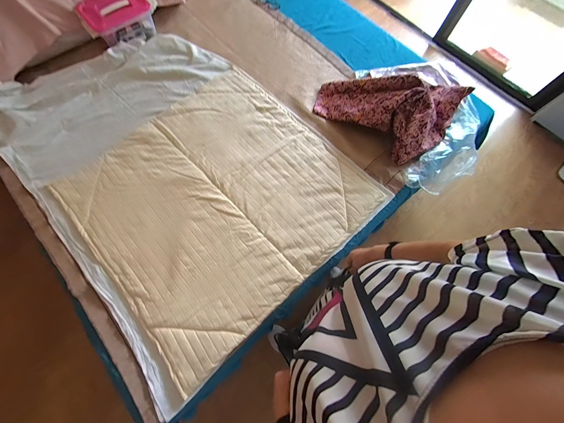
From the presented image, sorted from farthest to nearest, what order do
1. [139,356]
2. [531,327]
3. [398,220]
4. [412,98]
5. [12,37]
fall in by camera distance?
[398,220], [12,37], [412,98], [139,356], [531,327]

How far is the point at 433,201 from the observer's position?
5.297ft

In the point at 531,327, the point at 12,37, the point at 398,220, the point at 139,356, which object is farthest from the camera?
the point at 398,220

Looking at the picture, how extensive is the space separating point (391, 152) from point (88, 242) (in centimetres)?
119.2

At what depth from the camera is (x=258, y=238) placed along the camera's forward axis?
86.1 cm

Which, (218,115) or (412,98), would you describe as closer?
(412,98)

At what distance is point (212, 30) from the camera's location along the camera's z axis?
4.224 ft

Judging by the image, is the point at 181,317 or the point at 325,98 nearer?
the point at 181,317

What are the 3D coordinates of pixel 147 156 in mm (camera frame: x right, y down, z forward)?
(-542, -221, 982)

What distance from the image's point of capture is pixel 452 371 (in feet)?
0.571

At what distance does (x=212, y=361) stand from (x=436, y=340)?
687mm

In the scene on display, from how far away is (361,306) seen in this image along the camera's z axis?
11.75 inches

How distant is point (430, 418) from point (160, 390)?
2.543 ft

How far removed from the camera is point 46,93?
1.083 meters

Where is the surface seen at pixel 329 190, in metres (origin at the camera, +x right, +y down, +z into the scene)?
(0.181, -0.079, 0.940)

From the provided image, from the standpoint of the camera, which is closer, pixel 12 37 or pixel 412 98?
pixel 412 98

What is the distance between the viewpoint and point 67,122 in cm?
106.4

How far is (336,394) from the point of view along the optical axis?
235 mm

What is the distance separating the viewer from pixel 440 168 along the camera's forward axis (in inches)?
40.93

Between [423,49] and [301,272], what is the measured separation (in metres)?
2.535

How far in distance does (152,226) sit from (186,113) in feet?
1.712

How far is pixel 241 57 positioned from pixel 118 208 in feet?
3.004

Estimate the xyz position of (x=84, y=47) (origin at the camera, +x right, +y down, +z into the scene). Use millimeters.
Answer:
(-1020, -846, 1260)
